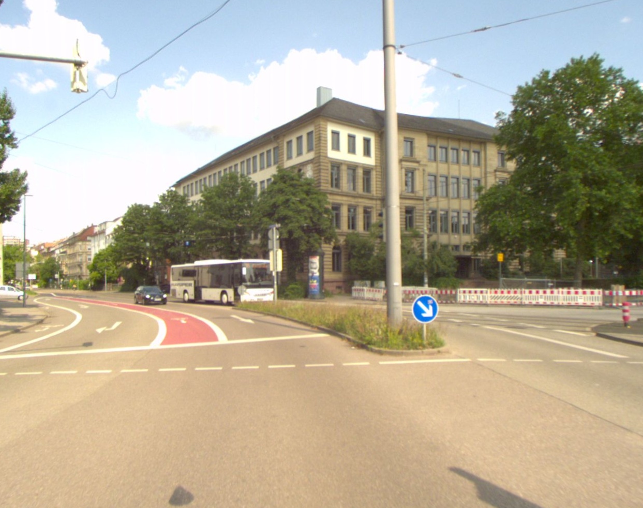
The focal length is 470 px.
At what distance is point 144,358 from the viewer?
1087 cm

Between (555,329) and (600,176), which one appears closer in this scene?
(555,329)

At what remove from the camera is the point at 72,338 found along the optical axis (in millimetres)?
15629

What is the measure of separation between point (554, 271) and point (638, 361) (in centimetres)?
5696

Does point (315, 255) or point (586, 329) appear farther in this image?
point (315, 255)

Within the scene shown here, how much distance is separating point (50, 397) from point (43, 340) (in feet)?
30.8

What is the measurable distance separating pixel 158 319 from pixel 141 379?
15314 millimetres

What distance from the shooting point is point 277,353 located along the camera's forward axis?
436 inches

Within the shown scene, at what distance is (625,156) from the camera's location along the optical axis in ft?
142

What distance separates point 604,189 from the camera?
39.6 meters

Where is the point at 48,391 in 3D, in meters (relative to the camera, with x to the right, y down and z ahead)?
(-4.66, 2.34, 7.44)

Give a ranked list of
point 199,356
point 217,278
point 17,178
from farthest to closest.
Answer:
point 217,278 > point 17,178 > point 199,356

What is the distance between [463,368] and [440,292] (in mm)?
26679

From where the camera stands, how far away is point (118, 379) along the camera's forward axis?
832 cm

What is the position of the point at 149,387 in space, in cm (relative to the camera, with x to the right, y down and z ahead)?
(-298, 228, 766)

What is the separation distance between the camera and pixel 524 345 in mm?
13116

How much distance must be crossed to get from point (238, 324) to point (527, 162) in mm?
38827

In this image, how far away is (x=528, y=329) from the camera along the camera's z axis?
1768 centimetres

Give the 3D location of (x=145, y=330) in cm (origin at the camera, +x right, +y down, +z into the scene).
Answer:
(-689, 298, 1748)

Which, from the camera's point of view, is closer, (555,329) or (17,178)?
(555,329)

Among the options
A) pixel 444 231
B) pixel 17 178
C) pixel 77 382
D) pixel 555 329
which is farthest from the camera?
pixel 444 231

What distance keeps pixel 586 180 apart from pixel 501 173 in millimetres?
19615

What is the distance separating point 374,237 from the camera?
161 feet
